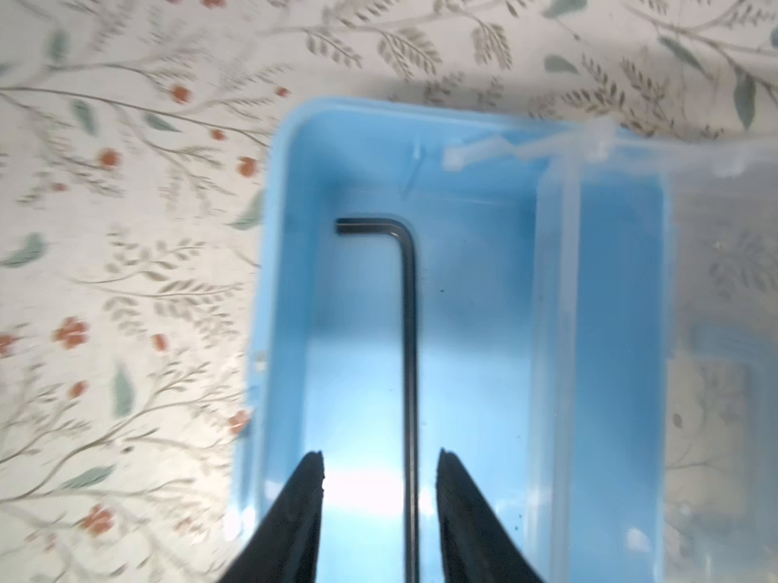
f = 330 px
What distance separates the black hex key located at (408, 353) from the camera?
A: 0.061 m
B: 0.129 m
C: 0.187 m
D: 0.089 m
C
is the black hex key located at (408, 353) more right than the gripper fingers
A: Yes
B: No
A
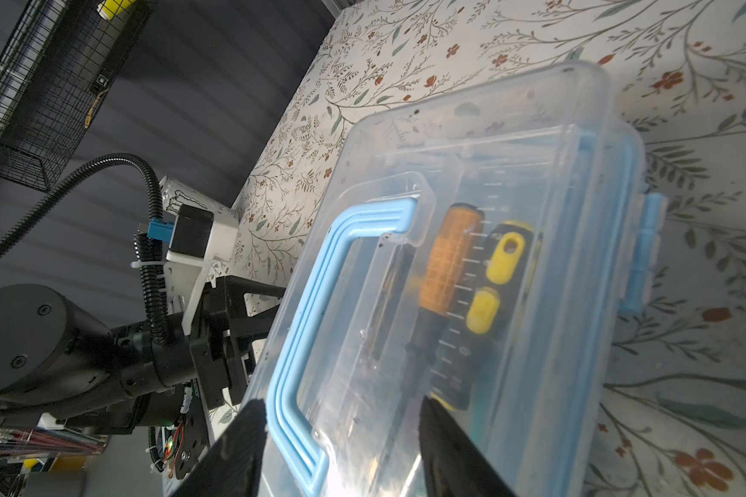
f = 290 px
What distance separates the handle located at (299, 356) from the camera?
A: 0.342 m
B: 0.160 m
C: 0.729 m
B
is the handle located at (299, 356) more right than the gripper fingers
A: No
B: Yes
A
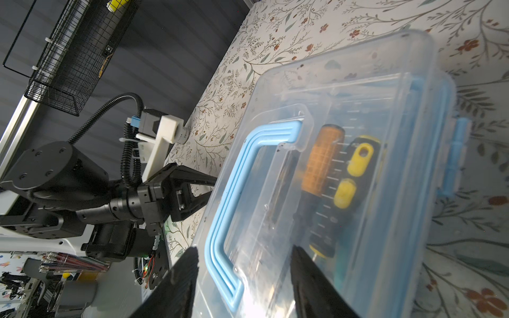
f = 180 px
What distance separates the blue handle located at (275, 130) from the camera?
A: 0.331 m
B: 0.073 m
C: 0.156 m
C
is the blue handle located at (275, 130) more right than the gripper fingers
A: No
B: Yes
B
